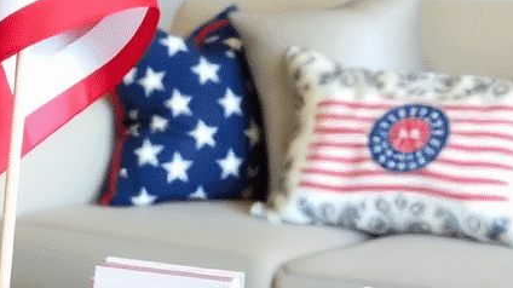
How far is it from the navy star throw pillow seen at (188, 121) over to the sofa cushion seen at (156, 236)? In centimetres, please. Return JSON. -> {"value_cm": 37.4}
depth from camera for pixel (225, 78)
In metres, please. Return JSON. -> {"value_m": 4.643}
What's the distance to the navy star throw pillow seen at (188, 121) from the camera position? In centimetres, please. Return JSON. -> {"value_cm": 460.0}
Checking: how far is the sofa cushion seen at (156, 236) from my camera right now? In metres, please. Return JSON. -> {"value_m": 4.305}
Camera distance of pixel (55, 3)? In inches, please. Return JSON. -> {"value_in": 85.1}
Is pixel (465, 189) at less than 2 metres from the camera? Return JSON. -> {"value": false}
